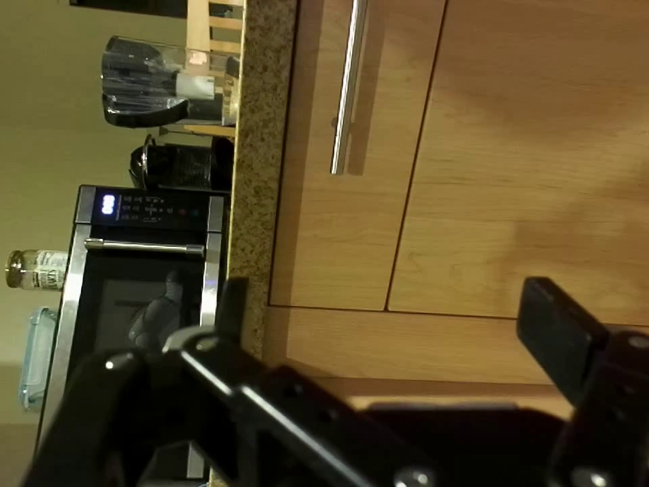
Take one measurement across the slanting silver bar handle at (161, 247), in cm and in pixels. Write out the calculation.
True size ≈ 21.0 cm
Edges: (84, 243), (204, 250)
Size in the image = √((204 − 84)² + (250 − 243)²) = 120 px
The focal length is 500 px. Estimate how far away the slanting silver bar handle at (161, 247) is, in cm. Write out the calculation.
Depth = focal length × true size / size in the image = 500 × 21.0 / 120 = 87.5 cm
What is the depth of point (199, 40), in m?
1.412
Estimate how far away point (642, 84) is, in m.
0.456
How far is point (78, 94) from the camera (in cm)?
431.1
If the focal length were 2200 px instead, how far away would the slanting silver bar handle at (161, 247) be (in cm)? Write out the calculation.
Depth = focal length × true size / size in the image = 2200 × 21.0 / 120 = 385.0 cm
